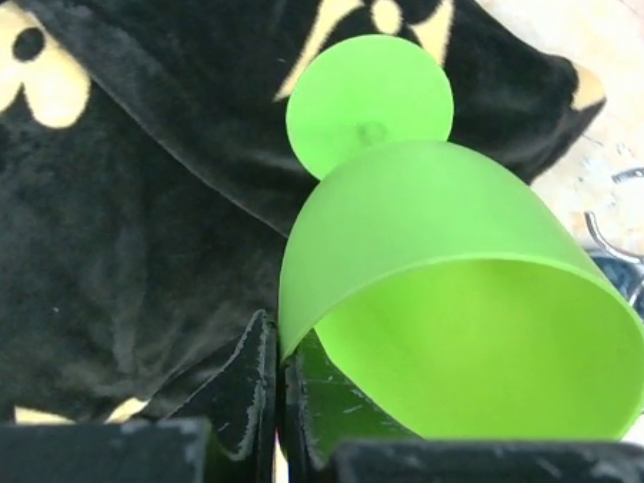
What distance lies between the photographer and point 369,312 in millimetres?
189

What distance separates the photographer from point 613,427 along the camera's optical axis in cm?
13.0

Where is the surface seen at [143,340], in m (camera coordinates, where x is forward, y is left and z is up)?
(0.345, 0.113, -0.063)

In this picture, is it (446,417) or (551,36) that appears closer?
(446,417)

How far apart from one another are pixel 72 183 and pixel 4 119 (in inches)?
2.18

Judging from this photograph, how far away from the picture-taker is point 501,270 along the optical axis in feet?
0.57

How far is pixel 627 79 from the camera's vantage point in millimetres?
533

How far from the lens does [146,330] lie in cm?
34.3

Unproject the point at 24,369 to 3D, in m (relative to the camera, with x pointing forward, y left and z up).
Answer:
(0.316, 0.176, -0.076)

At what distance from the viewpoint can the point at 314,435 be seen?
72 mm

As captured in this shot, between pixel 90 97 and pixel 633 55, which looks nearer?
pixel 90 97

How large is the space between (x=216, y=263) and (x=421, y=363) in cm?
19.6

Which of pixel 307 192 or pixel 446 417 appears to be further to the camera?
pixel 307 192

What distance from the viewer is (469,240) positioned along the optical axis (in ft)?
0.35

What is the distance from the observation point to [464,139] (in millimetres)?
372

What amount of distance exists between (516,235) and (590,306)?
0.04 m

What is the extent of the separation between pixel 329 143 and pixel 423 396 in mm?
130

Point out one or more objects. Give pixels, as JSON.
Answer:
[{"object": "green wine glass", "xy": [460, 297]}]
